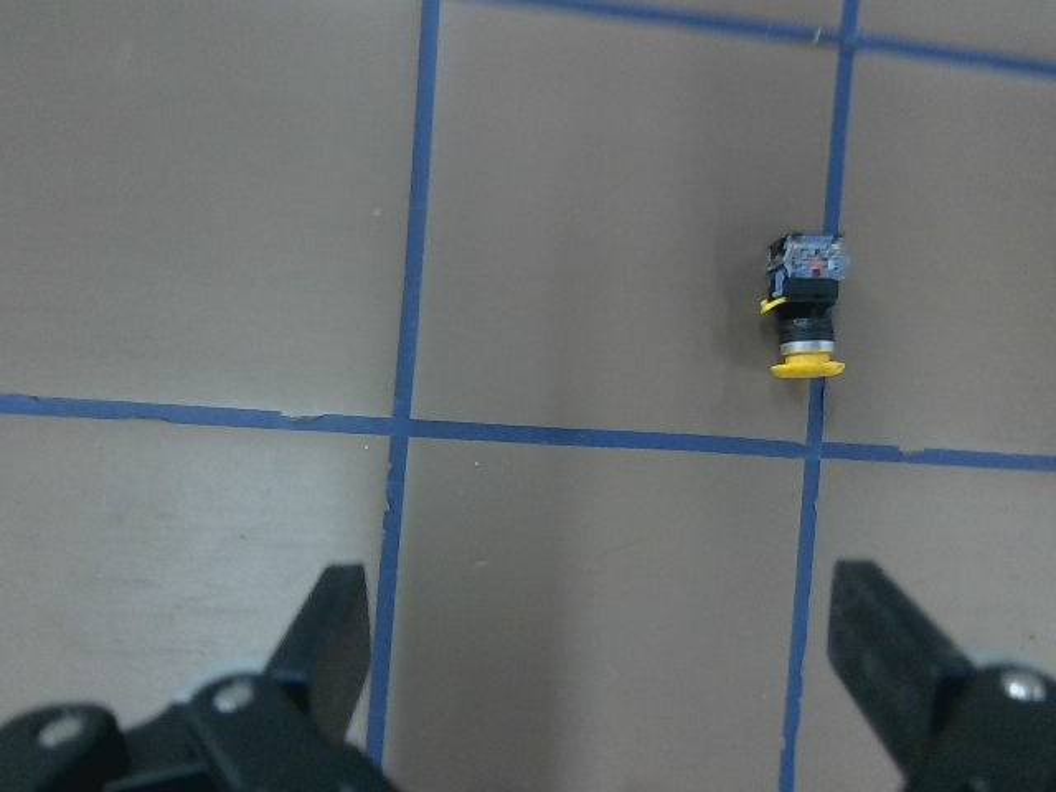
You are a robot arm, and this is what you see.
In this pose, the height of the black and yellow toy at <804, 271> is 32 mm.
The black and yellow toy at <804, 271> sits 414 mm from the camera.
